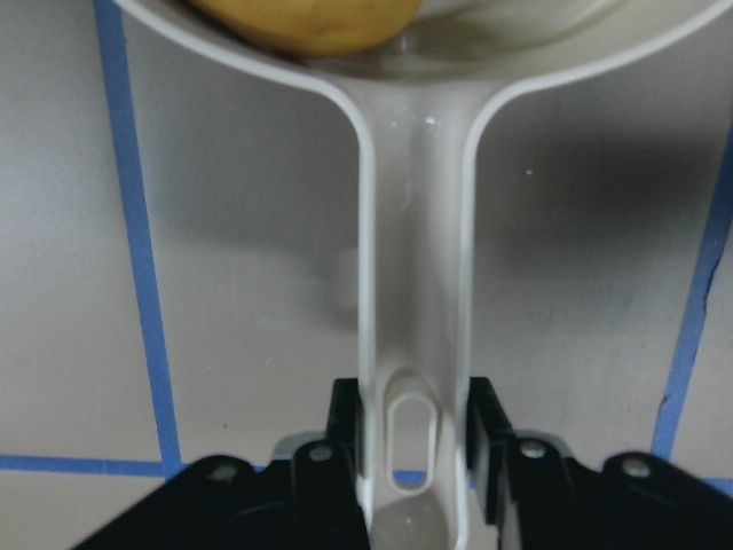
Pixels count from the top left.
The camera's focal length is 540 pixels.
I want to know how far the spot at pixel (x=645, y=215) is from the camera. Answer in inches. The camera is 8.5 in from the spot at pixel (x=645, y=215).
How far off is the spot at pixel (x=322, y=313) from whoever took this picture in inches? Estimated at 9.2 in.
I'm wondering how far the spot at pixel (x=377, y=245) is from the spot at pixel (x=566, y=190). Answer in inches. Roughly 3.7 in in a straight line.
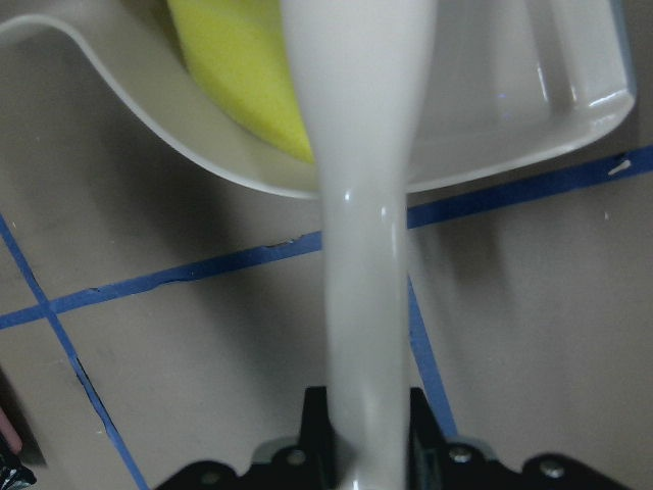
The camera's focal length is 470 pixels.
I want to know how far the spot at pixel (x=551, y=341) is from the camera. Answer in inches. The camera is 8.5 in from the spot at pixel (x=551, y=341).
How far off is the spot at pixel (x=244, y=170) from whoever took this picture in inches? Estimated at 6.5 in.
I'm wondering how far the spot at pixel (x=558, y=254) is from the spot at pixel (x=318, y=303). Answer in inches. Roughly 4.5 in in a straight line.
